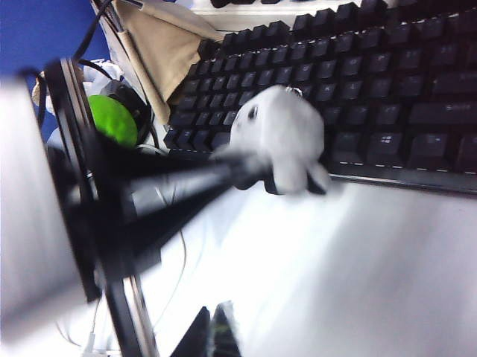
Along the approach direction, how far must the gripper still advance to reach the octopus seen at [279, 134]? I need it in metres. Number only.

0.117

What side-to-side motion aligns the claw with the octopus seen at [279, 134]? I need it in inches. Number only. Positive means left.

-1.1

